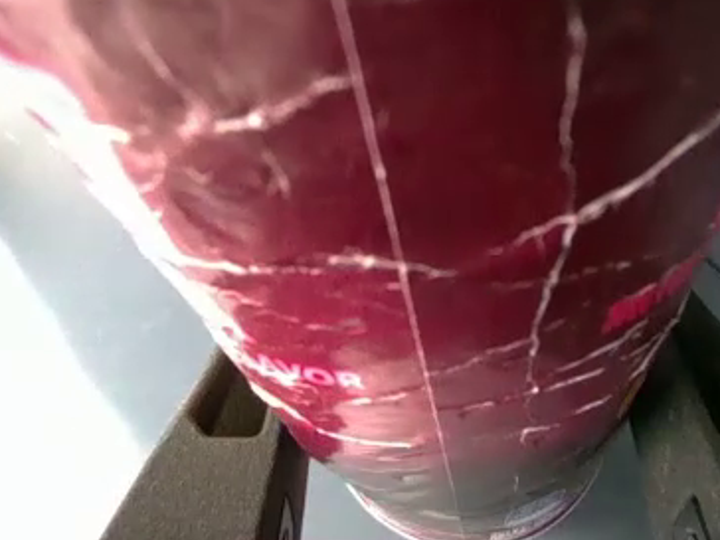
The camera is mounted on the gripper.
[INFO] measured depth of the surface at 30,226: 25.4 centimetres.
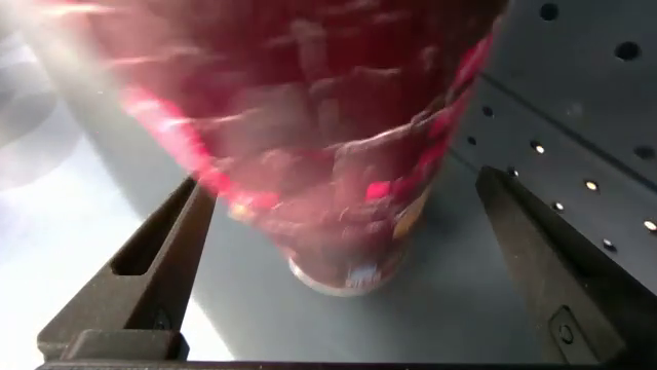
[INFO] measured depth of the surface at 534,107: 13.1 centimetres.
